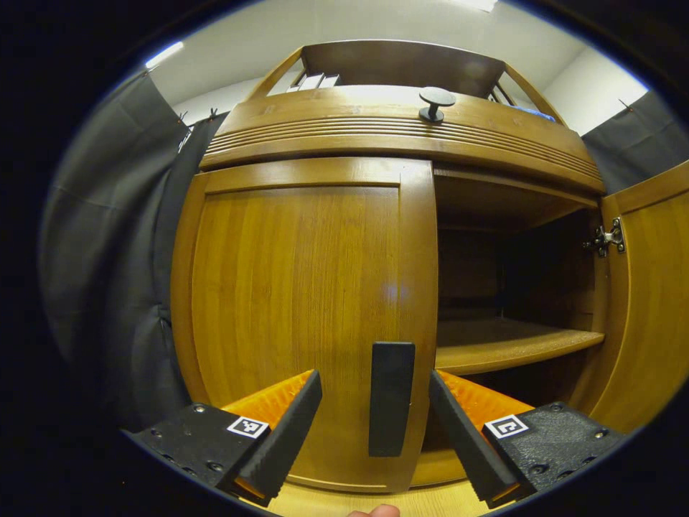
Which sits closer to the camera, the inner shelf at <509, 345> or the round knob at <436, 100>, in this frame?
the round knob
